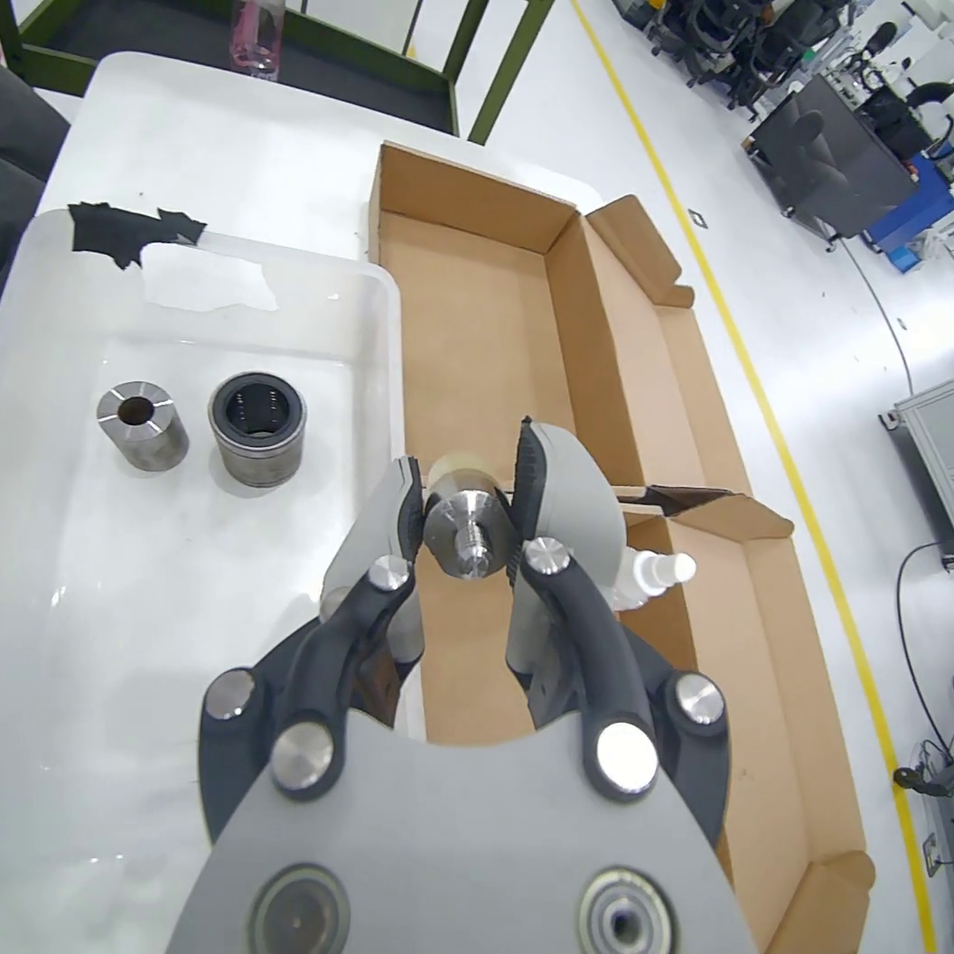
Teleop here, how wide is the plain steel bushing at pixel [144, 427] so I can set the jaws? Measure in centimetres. 3.9
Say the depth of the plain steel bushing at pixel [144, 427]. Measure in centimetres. 23.8
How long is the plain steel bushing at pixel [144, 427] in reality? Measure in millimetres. 58
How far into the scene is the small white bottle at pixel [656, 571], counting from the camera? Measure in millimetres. 243
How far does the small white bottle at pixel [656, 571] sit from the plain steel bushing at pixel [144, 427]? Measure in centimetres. 30.0
